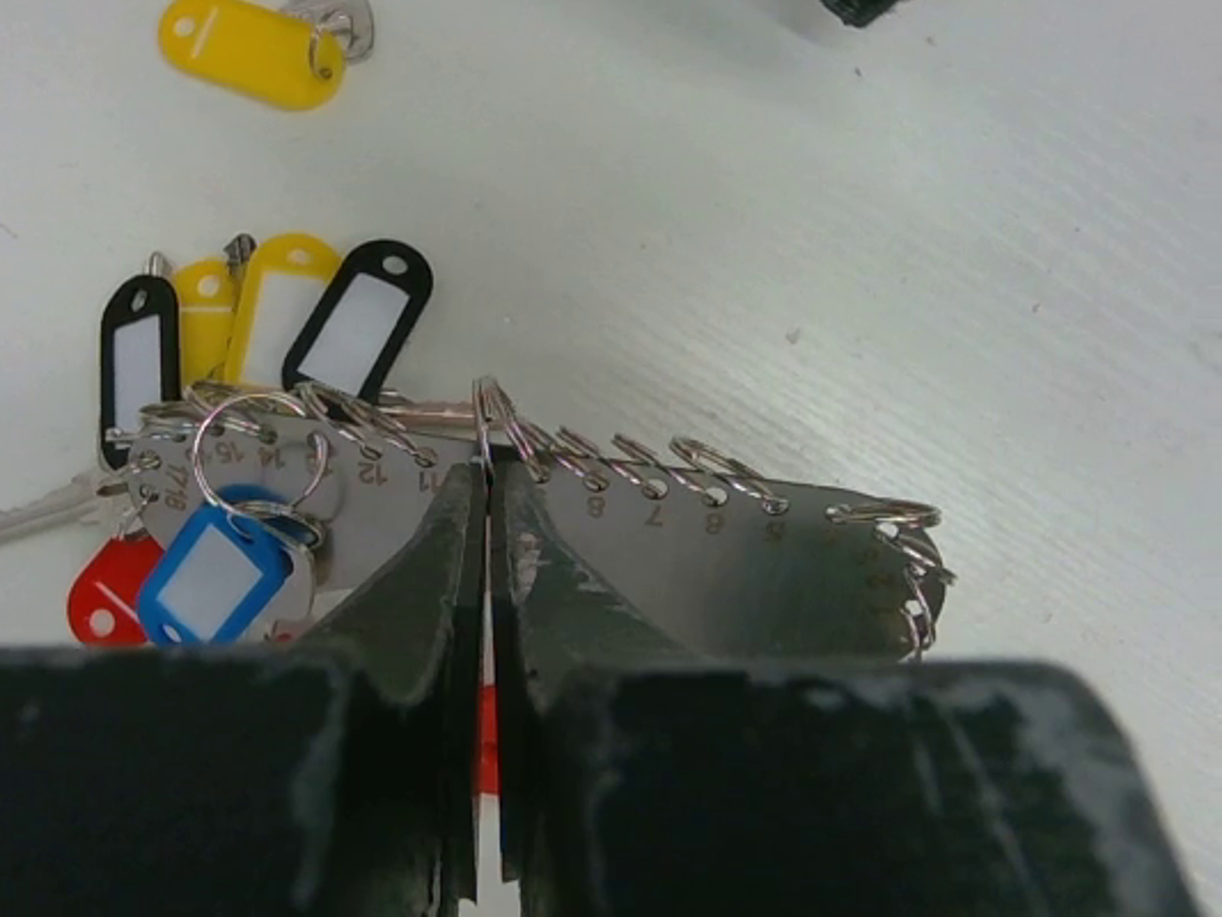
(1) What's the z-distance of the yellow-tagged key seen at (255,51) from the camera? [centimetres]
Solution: 21.7 cm
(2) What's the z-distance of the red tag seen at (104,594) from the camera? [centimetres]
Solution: 19.6 cm
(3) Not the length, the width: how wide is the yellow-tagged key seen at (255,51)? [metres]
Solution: 0.021 m
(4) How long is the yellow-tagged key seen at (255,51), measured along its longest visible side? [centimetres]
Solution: 4.8 cm
